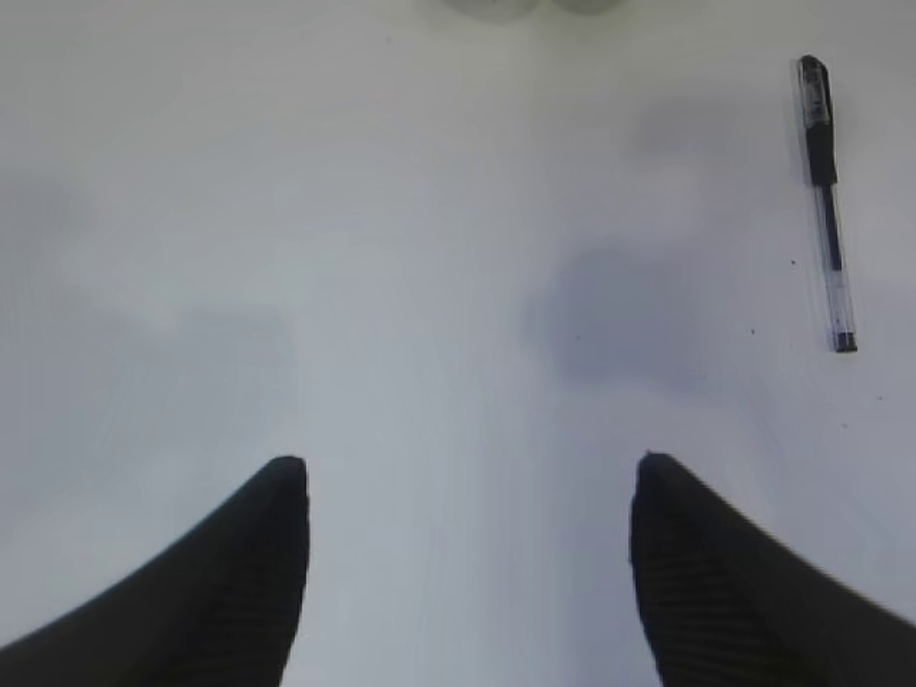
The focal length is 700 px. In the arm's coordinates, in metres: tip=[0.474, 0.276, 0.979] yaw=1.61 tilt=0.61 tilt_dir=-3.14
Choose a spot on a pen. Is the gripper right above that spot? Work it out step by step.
Pen: pixel (827, 201)
Going straight down, the gripper lands at: (454, 496)
Gap right in the picture ≈ 0.182 m
Gap up in the picture ≈ 0.144 m
Picture right, in the arm's axes = (cos(yaw), sin(yaw)) = (cos(1.61), sin(1.61)) = (-0.039, 0.999)
Picture up, in the arm's axes = (-sin(yaw), cos(yaw)) = (-0.999, -0.039)
Move = gap right × picture right + gap up × picture up = 0.182 × (-0.039, 0.999) + 0.144 × (-0.999, -0.039) = (-0.151, 0.176) m
New position = tip + move = (0.474, 0.276) + (-0.151, 0.176) = (0.323, 0.452) m
Distance to move = √((-0.151)² + 0.176²) = 0.232 m
Lined up (within 0.02 m)? 0.232 ≥ 0.02, so no
